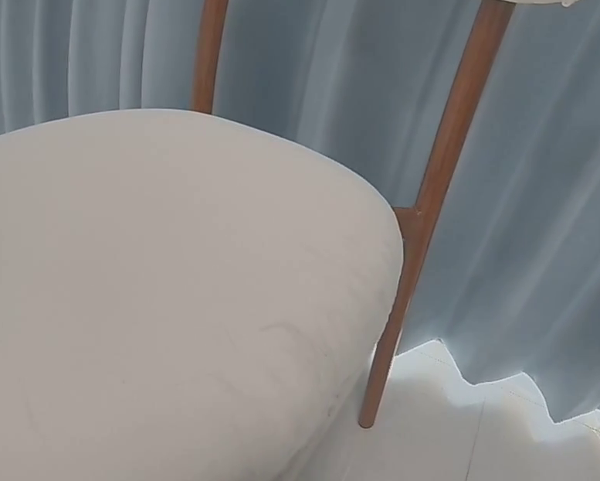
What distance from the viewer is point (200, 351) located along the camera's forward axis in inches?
6.52

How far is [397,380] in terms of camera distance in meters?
0.72

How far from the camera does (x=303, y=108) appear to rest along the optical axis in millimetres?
673

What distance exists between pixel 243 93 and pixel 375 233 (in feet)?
1.56

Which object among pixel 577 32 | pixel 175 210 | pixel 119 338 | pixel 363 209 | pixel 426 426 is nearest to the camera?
pixel 119 338

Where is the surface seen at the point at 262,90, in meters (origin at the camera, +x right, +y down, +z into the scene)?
(-0.068, -0.235, 0.676)

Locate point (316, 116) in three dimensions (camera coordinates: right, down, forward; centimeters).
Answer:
(1.8, -18.7, 63.9)

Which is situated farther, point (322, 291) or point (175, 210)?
point (175, 210)

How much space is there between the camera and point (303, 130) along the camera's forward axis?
682 millimetres

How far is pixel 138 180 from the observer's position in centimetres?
29.5

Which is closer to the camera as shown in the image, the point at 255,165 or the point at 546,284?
the point at 255,165

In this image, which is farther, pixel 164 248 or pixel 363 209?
pixel 363 209

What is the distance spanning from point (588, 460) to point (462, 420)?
0.957ft

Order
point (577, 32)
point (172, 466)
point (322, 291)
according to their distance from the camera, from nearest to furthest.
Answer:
point (172, 466) → point (322, 291) → point (577, 32)

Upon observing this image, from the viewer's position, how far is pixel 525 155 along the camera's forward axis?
565 millimetres

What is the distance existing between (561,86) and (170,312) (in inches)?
22.29

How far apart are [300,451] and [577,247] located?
0.55 meters

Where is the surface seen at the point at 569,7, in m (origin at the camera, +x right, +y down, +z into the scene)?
(0.299, -0.326, 0.427)

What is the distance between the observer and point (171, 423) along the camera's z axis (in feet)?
0.45

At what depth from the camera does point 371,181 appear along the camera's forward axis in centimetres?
68.3

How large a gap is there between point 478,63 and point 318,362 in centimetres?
29.5

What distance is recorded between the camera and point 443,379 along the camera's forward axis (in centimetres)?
73.1

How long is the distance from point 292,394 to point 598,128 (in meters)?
0.52
